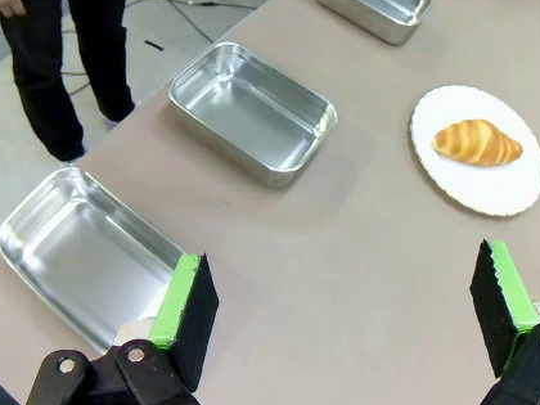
> What's the actual width across the bread? Reply in plain English.
66 mm
> what depth is the bread at
Reply in plain English.
611 mm from the camera.
